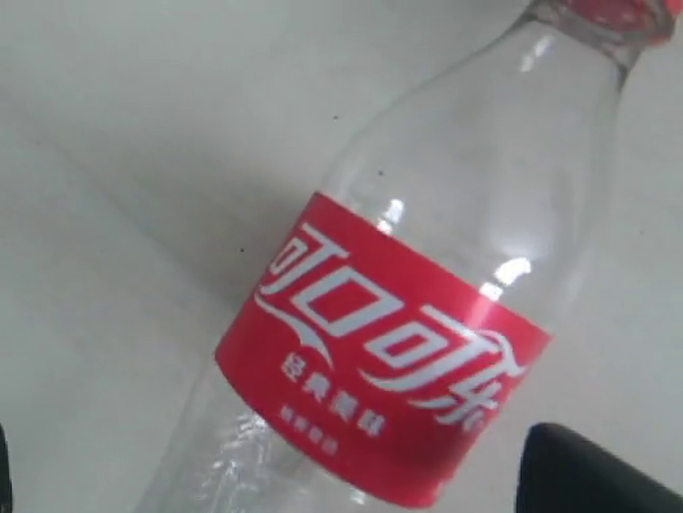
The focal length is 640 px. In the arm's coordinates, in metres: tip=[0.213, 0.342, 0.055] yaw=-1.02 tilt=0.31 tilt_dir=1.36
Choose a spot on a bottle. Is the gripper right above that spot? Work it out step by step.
Bottle: at (424, 278)
Spot straight below the gripper: (282, 448)
Gap right in the image ≈ 0.026 m
Gap up in the image ≈ 0.035 m
Image right, in the arm's axes = (cos(yaw), sin(yaw)) = (cos(-1.02), sin(-1.02)) = (0.523, -0.852)
Image up, in the arm's axes = (-sin(yaw), cos(yaw)) = (0.852, 0.523)
Move = gap right × image right + gap up × image up = 0.026 × (0.523, -0.852) + 0.035 × (0.852, 0.523) = (0.043, -0.004) m
Goal = tip + move = (0.213, 0.342) + (0.043, -0.004) = (0.256, 0.338) m
Length of the move = √(0.043² + (-0.004)²) = 0.043 m
Lined up (within 0.02 m)? 0.043 ≥ 0.02, so no
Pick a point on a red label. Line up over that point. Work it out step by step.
Red label: at (374, 360)
Spot straight below the gripper: (282, 448)
Gap right in the image ≈ 0.017 m
Gap up in the image ≈ 0.019 m
Image right, in the arm's axes = (cos(yaw), sin(yaw)) = (cos(-1.02), sin(-1.02)) = (0.523, -0.852)
Image up, in the arm's axes = (-sin(yaw), cos(yaw)) = (0.852, 0.523)
Move = gap right × image right + gap up × image up = 0.017 × (0.523, -0.852) + 0.019 × (0.852, 0.523) = (0.025, -0.005) m
Goal = tip + move = (0.213, 0.342) + (0.025, -0.005) = (0.238, 0.337) m
Length of the move = √(0.025² + (-0.005)²) = 0.025 m
Lined up already (within 0.02 m)? 0.025 ≥ 0.02, so no
